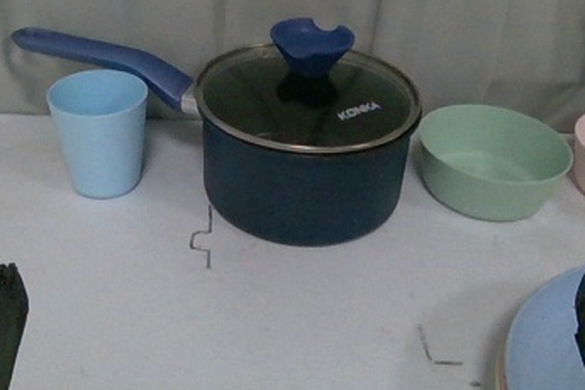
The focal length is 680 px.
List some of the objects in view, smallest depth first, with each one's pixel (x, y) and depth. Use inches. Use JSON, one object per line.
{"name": "dark blue pot", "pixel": [285, 197], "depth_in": 18.7}
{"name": "light blue cup", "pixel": [99, 116], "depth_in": 19.3}
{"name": "green bowl", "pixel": [480, 161], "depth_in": 23.4}

